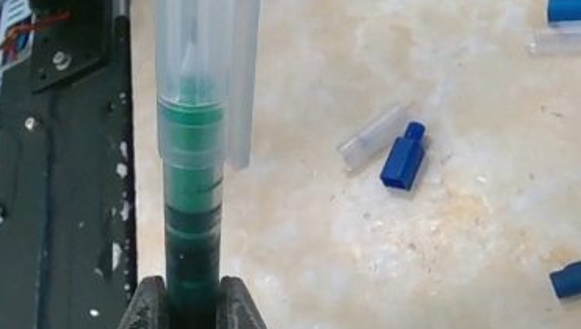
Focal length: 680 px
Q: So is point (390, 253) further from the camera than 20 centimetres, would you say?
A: Yes.
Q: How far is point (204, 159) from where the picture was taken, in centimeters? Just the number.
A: 10.5
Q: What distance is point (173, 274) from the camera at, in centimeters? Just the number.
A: 12.0
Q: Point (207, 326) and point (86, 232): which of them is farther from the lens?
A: point (86, 232)
